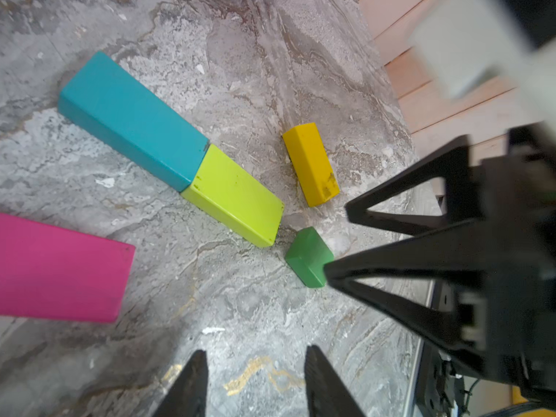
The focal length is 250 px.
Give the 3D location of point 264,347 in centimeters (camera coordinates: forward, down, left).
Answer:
(14.5, 7.8, 0.9)

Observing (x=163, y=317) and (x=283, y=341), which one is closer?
(x=163, y=317)

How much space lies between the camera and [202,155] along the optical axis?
0.126 metres

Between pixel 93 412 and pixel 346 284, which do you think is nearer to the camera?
pixel 93 412

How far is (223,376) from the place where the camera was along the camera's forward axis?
4.84 inches

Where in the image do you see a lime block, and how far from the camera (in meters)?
[234, 194], 0.135 meters

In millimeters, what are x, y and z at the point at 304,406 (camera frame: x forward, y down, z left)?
(156, 120, -17)

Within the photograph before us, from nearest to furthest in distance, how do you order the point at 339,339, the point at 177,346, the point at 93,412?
the point at 93,412
the point at 177,346
the point at 339,339

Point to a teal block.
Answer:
(133, 119)

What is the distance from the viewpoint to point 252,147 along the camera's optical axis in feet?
0.570

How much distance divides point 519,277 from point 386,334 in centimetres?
18.5

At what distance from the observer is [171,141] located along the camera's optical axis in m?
0.116

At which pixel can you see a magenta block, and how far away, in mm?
(14, 259), 70 mm

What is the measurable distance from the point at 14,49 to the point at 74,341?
0.112 meters

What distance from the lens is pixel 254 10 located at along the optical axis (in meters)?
0.210

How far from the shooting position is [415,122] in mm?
514

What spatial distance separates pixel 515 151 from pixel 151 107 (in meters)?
0.169

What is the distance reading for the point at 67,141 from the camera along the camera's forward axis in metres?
0.098

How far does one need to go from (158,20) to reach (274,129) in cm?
9.7

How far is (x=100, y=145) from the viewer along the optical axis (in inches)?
4.19
